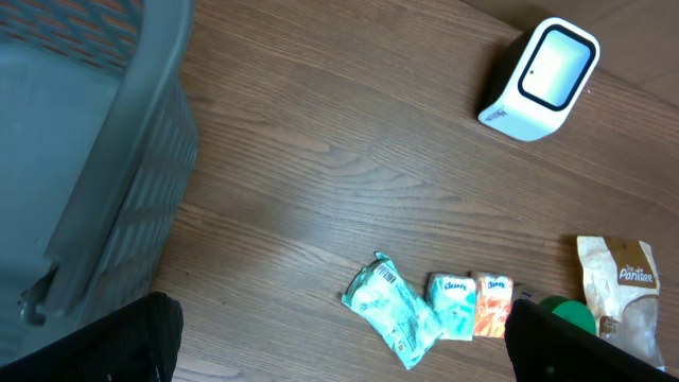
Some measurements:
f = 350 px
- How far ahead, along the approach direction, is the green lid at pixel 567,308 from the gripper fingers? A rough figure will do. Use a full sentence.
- The along-axis distance from the fingertips to the green lid at pixel 567,308 works out to 22cm.
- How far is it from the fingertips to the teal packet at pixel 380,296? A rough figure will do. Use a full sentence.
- The teal packet at pixel 380,296 lies roughly 33cm from the fingertips.
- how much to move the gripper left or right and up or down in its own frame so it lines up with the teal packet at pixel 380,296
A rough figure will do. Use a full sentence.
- To line the gripper up with the teal packet at pixel 380,296 in its own frame, it should move 5cm right and 22cm down.
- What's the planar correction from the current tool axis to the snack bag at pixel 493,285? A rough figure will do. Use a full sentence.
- In the gripper's frame, pointing the fingers straight at the snack bag at pixel 493,285 calls for a shift of 19cm right and 22cm down.
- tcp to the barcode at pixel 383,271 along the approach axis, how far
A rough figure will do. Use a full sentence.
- The forward offset of the barcode at pixel 383,271 from the gripper's fingertips along the tool axis is 26cm.
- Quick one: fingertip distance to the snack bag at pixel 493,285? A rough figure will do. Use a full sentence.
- The gap from the gripper tips to the snack bag at pixel 493,285 is around 39cm.
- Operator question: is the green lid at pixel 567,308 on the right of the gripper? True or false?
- True
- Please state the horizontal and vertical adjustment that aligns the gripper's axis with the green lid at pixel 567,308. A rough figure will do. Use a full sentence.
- The in-plane displacement from the gripper axis to the green lid at pixel 567,308 amounts to 25cm right and 21cm down.
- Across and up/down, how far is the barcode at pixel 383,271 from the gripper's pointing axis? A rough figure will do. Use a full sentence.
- The in-plane displacement from the gripper axis to the barcode at pixel 383,271 amounts to 5cm right and 19cm down.
